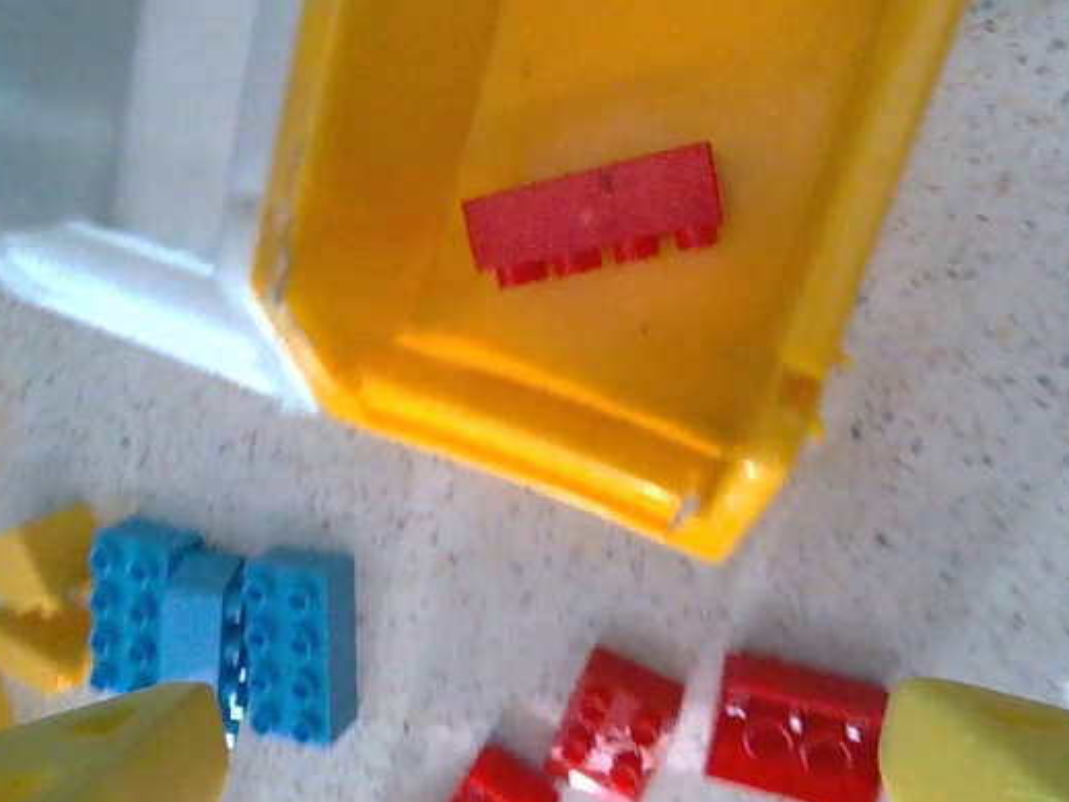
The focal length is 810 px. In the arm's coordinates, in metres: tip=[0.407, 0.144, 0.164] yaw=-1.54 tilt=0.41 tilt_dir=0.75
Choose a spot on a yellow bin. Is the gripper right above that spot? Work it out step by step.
Yellow bin: pixel (557, 423)
Spot straight below the gripper: (672, 492)
Gap right in the picture ≈ -0.030 m
Gap up in the picture ≈ 0.016 m
Picture right, in the arm's axes = (cos(yaw), sin(yaw)) = (cos(-1.54), sin(-1.54)) = (0.031, -1.000)
Picture up, in the arm's axes = (-sin(yaw), cos(yaw)) = (1.000, 0.031)
Move = gap right × picture right + gap up × picture up = -0.030 × (0.031, -1.000) + 0.016 × (1.000, 0.031) = (0.015, 0.030) m
Goal = tip + move = (0.407, 0.144) + (0.015, 0.030) = (0.422, 0.174) m
Length of the move = √(0.015² + 0.030²) = 0.034 m
Lined up (within 0.02 m)? 0.034 ≥ 0.02, so no
